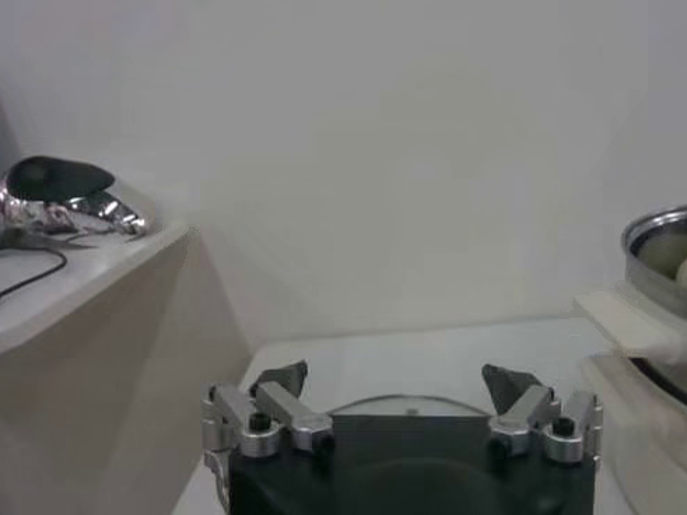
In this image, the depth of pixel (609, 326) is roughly 27.5 cm.
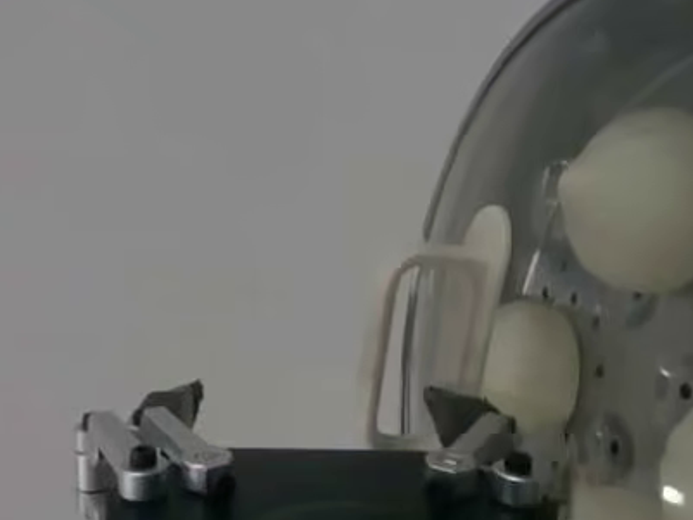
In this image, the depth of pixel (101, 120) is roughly 50.8 cm.
